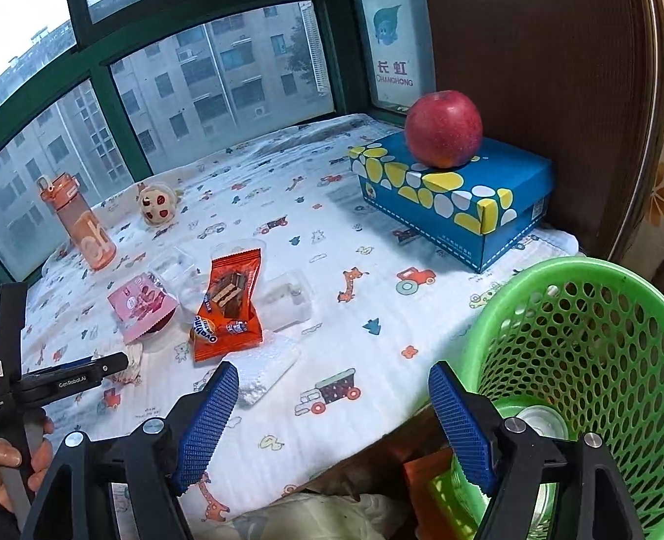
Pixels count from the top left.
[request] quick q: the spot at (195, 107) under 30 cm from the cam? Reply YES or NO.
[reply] NO
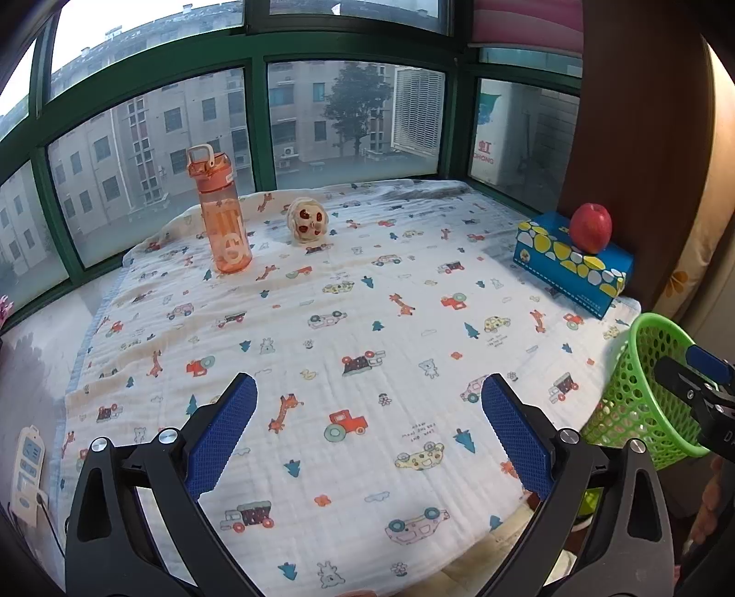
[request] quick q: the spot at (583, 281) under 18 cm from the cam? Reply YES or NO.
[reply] NO
